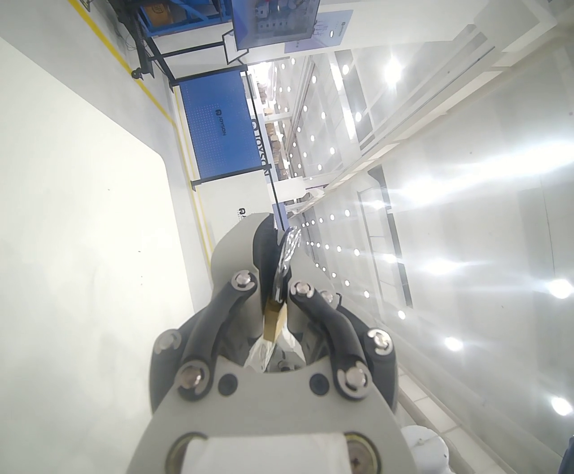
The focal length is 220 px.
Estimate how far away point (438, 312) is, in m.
4.383
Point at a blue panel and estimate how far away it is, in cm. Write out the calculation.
Location: (219, 129)
Edge pixels: (209, 75), (231, 172)
Size in pixels = √((231 - 209)² + (172 - 75)²) = 99 px
Actual size ≈ 154.2 cm
Depth = focal length × actual size / size in pixels = 220 × 154.2 / 99 = 342.7 cm
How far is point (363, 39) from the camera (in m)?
3.228
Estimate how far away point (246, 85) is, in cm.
339.0
